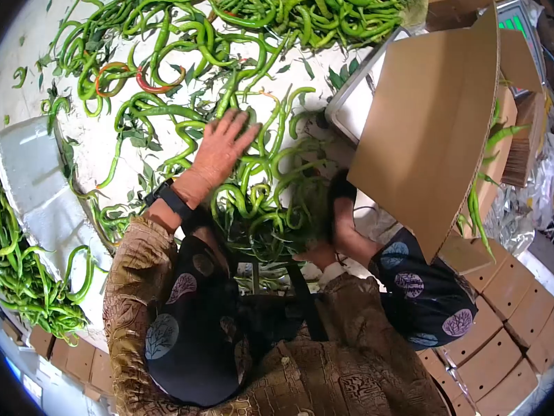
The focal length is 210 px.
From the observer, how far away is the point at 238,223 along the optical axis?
1.886ft

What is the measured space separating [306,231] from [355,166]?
23.7 centimetres

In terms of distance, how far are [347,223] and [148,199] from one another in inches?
18.61

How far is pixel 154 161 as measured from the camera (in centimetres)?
44.9

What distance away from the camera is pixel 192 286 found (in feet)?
0.790

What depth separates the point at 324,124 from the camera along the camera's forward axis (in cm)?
48.6

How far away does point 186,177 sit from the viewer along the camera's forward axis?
0.345 metres

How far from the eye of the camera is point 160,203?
0.302 meters

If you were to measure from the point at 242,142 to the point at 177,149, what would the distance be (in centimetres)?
18.0

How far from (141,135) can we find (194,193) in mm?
252

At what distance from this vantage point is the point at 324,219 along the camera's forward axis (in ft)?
1.898

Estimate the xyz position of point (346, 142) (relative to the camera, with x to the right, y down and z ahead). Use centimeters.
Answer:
(18.6, -17.3, 53.1)

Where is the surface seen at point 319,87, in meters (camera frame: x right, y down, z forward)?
(0.099, -0.286, 0.441)

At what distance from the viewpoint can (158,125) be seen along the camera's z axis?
0.427 m

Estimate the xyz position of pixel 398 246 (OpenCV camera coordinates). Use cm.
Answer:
(26.6, 8.9, 41.1)

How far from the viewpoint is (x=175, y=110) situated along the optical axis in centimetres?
38.6
